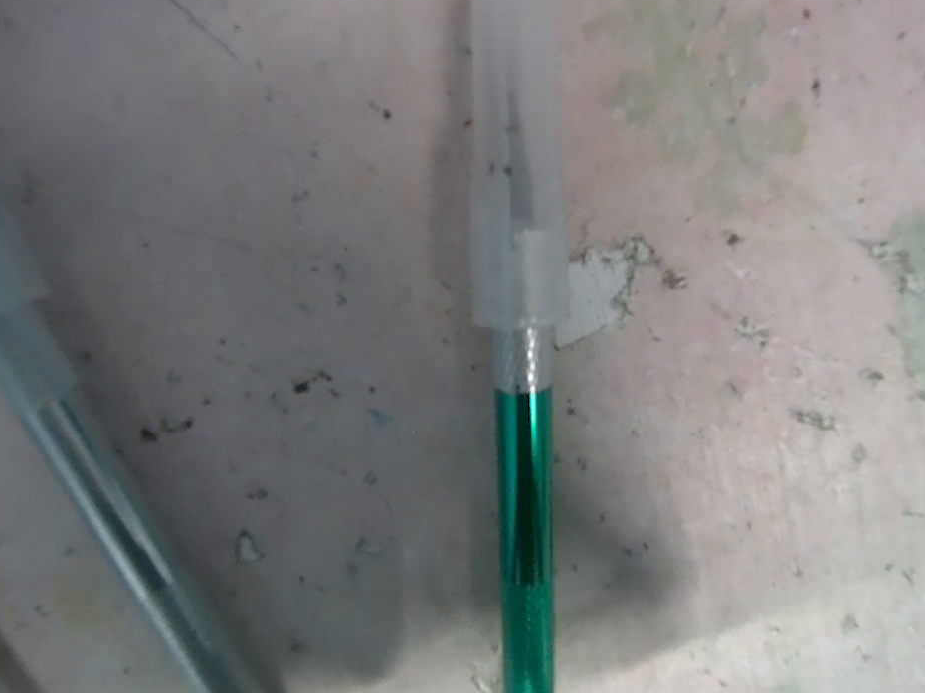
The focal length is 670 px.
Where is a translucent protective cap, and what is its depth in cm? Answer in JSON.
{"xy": [521, 292], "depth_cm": 8.7}
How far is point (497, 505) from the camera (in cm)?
9.6
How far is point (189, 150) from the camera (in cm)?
8.1
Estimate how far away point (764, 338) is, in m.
0.09
